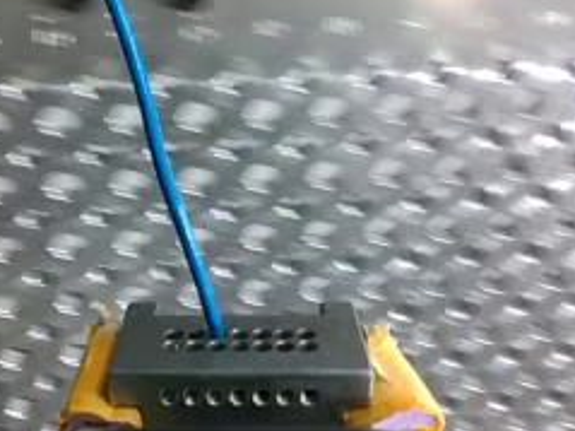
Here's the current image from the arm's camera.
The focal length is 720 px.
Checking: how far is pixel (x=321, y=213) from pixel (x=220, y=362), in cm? About 12.1 centimetres
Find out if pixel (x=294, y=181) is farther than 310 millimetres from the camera Nope
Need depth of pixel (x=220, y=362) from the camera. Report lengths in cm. About 11.5 centimetres
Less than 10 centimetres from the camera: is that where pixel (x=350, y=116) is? Nope
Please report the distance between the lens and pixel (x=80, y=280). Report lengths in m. About 0.227 metres
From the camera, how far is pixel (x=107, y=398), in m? About 0.114 metres
